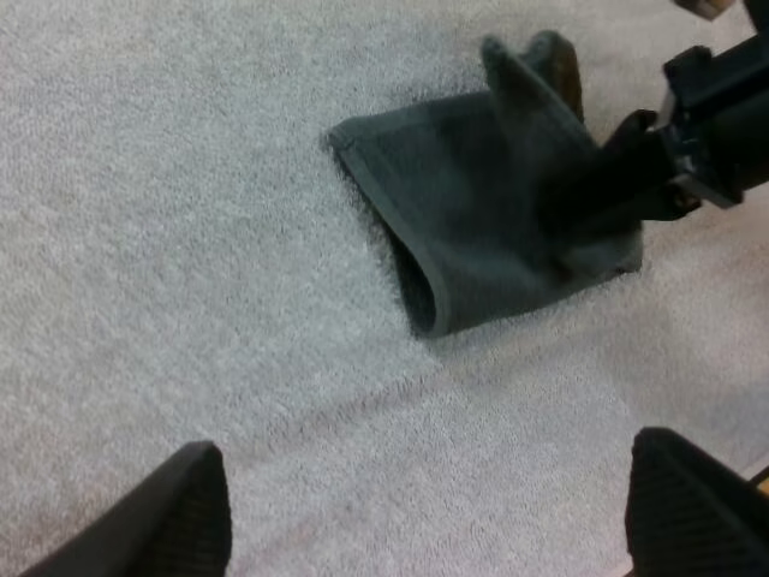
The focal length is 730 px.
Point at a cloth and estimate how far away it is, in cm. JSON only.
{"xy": [454, 171], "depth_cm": 41.9}
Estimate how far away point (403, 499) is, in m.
0.35
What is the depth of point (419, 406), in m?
0.37
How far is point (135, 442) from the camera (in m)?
0.31
